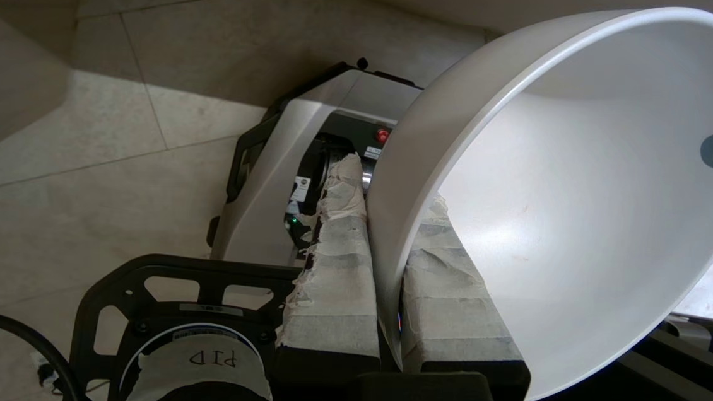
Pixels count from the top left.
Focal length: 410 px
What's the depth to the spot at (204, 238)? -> It's roughly 116 cm from the lens.
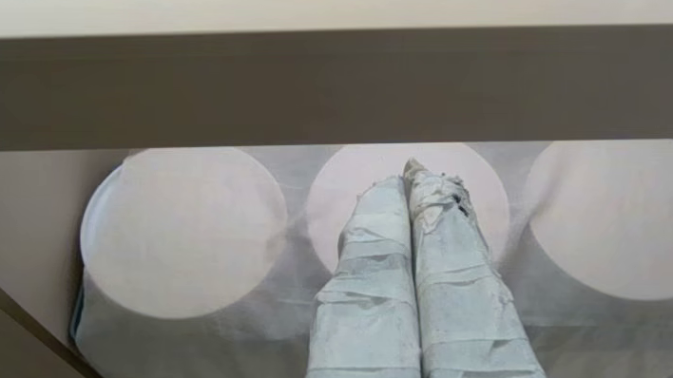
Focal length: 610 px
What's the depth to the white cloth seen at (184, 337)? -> It's roughly 68 cm from the lens.
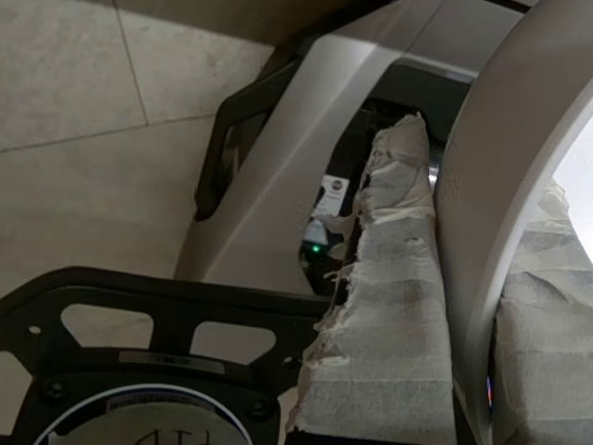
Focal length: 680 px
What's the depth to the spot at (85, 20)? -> It's roughly 94 cm from the lens.
